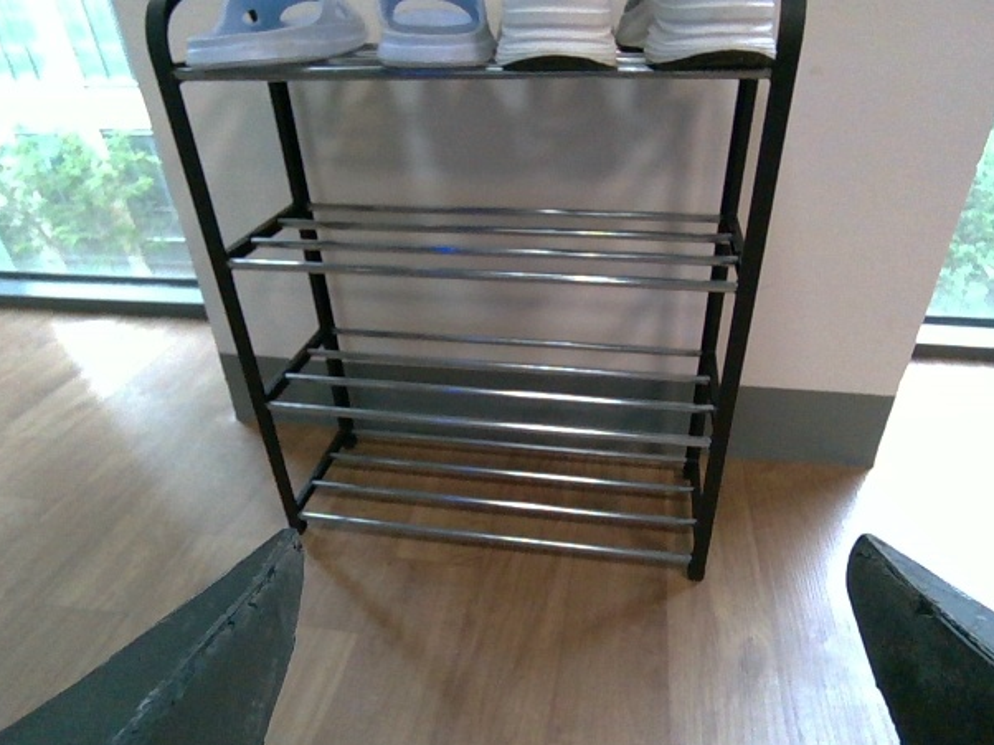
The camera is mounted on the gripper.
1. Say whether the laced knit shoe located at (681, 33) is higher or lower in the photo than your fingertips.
Higher
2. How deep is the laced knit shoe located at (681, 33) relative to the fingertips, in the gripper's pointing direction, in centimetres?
Approx. 43 centimetres
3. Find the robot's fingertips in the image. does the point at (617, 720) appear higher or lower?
Lower
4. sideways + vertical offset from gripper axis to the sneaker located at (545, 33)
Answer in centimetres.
1 centimetre to the right, then 7 centimetres up
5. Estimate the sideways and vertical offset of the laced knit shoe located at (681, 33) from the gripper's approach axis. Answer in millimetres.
97 millimetres to the right, then 66 millimetres up
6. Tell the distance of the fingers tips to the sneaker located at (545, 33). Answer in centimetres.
Approx. 45 centimetres
